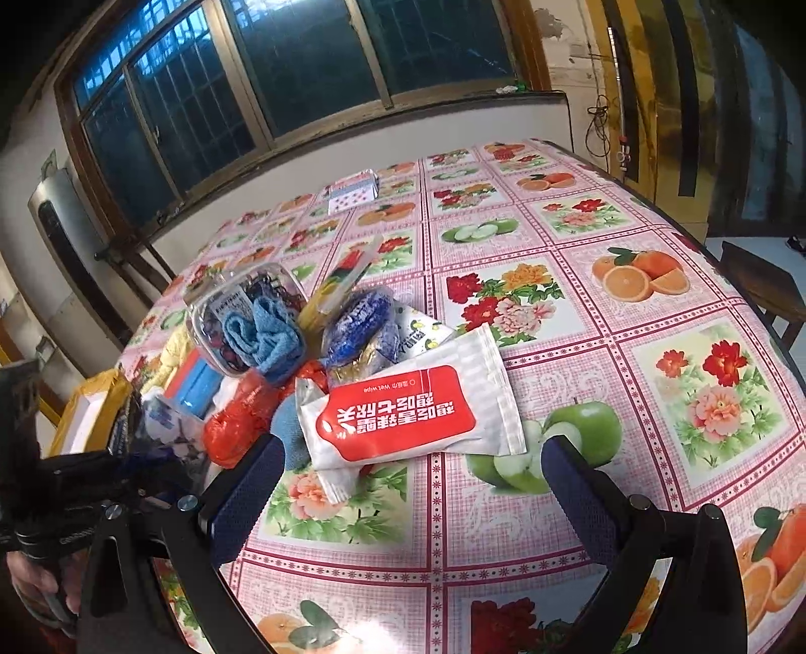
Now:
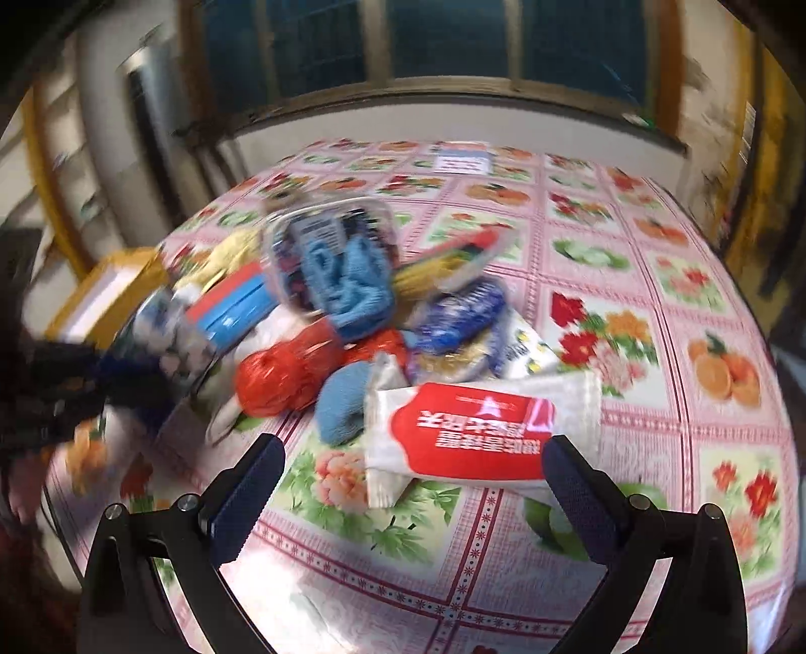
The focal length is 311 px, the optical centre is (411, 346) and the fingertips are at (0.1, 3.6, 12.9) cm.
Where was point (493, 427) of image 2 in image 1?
[402, 404]
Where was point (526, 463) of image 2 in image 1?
[444, 423]
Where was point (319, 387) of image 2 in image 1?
[268, 426]
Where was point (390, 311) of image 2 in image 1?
[302, 347]
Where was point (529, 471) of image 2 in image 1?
[449, 429]
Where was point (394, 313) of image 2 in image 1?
[306, 347]
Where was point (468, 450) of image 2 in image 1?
[385, 428]
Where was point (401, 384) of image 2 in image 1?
[319, 396]
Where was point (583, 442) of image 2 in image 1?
[496, 387]
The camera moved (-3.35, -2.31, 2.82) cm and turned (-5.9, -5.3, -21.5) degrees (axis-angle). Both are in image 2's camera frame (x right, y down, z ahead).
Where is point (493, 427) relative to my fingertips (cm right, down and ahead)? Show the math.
Same point in image 1: (402, 404)
Lens distortion: small
With the camera's turn undone = (402, 404) rotated by (5.9, 5.3, 21.5) degrees = (416, 370)
Parallax in x = 416 - 493 = -77 px
Pixels from centre = 416 - 411 = 5 px
Depth = (focal length × move right - pixels from centre × move ahead) / parallax = (311 × (-3.35) - 5 × 2.82) / (-77) = (-1041.85 - 14.1) / (-77) = -1055.95 / (-77) = 13.7 cm
Right of the camera ≈ 3.8 cm
Down from the camera ≈ 3.7 cm
Offset = (right, down, depth) - fingertips = (3.8, 3.7, 13.7) - (0.1, 3.6, 12.9) = (3.7, 0.1, 0.8) cm
Between the fingers? maybe
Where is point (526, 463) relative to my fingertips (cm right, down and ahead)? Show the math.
Same point in image 1: (444, 423)
Lens distortion: too large to triangulate
Depth ≈ 12.3 cm
Right of the camera ≈ 5.1 cm
Down from the camera ≈ 5.1 cm
Offset = (right, down, depth) - fingertips = (5.1, 5.1, 12.3) - (0.1, 3.6, 12.9) = (5.0, 1.5, -0.6) cm
Between the fingers? maybe
